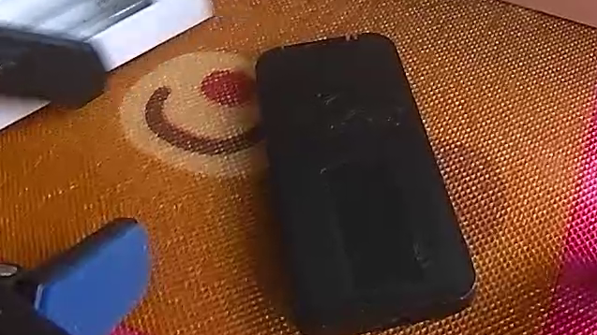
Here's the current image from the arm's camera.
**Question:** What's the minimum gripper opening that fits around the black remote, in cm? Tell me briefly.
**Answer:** Something like 4.0 cm.

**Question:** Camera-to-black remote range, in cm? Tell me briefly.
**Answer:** Approximately 15.8 cm.

